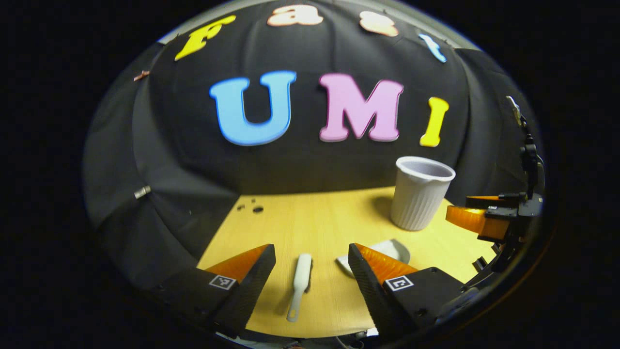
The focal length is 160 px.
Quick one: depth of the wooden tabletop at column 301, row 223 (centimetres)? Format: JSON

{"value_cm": 54.0}

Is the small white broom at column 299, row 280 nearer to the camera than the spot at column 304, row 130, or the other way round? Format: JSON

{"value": "small white broom at column 299, row 280"}

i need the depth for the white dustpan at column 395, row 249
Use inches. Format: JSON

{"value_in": 14.7}

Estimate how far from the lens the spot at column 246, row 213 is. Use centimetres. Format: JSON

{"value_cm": 59.6}

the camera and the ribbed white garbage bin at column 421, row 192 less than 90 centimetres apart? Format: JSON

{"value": true}

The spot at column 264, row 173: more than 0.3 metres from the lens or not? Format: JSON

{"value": true}

